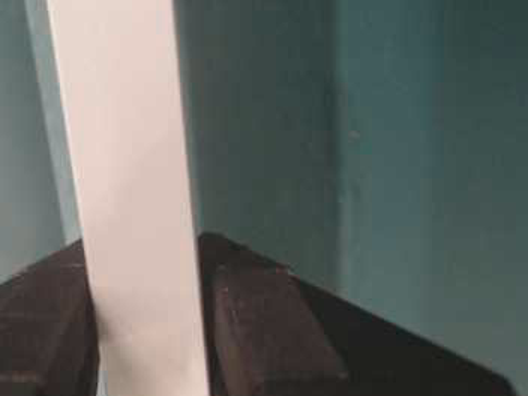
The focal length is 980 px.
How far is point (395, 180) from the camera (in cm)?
21.9
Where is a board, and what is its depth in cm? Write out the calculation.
Pixel: (113, 39)
Opposite edges: (76, 197), (190, 186)
Size in the image = √((190 - 76)² + (197 - 186)²) = 115 px
Actual size ≈ 1.4 cm
Depth = focal length · actual size / size in the image = 980 · 1.4 / 115 = 11.9 cm
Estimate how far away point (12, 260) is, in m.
0.232
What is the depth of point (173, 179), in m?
0.122
